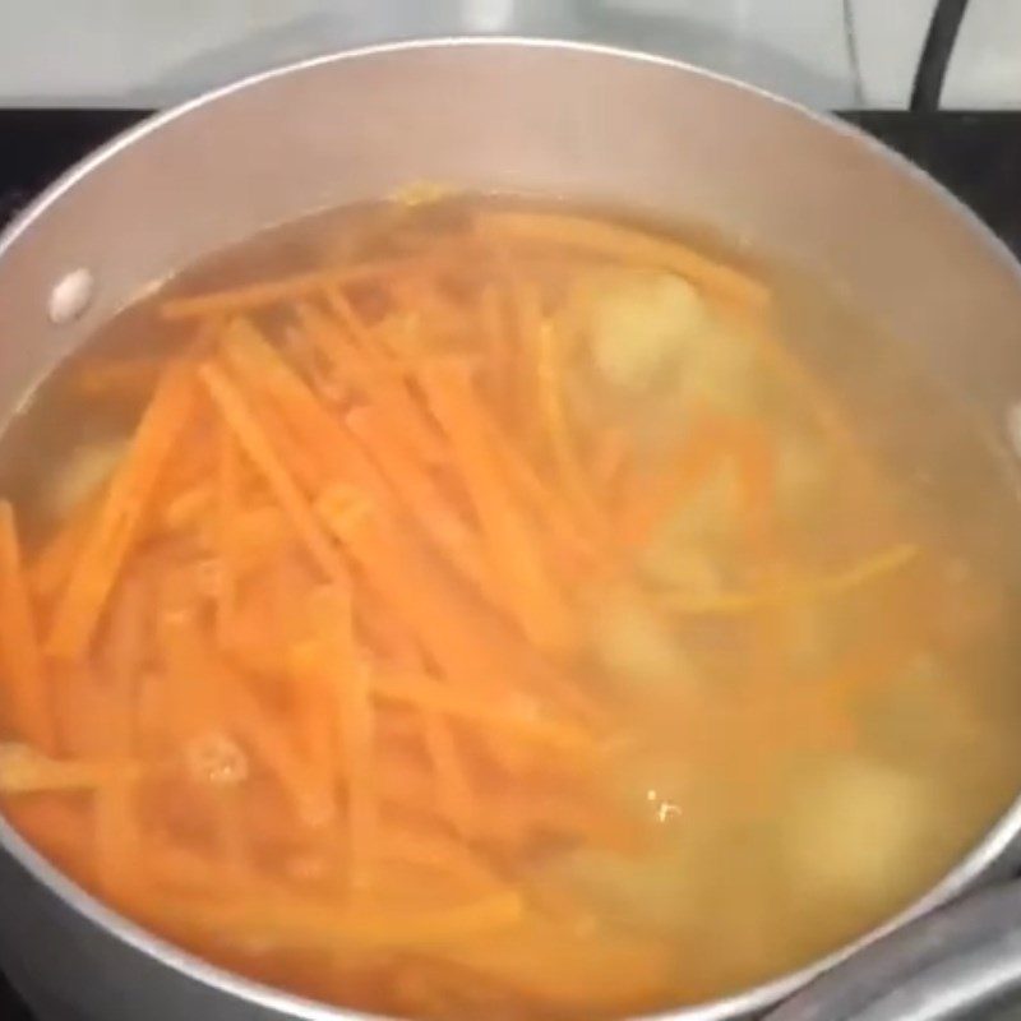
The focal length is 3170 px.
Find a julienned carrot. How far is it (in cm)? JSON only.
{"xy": [350, 925], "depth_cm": 61.7}
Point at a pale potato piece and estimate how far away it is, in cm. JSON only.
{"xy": [860, 831], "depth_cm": 64.3}
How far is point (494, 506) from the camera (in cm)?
68.0
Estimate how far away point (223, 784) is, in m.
0.642
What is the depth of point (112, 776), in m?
0.636
